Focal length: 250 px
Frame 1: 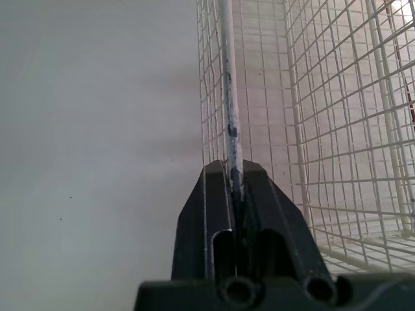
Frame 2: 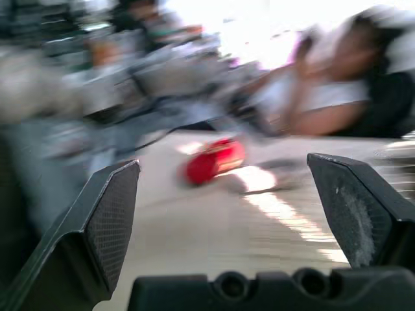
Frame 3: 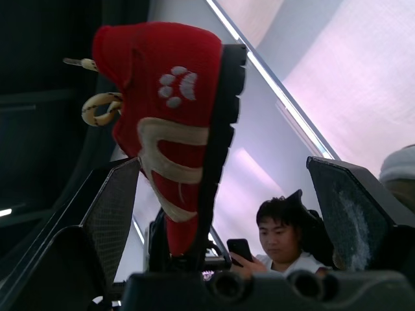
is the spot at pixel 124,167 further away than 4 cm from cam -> yep
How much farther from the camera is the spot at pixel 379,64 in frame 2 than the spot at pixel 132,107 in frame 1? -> 71.2 cm
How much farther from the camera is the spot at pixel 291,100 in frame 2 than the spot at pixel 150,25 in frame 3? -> 83.5 cm
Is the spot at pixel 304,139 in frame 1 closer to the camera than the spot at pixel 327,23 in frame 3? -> yep
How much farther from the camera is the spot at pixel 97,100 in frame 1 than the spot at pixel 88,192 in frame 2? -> 10.3 cm
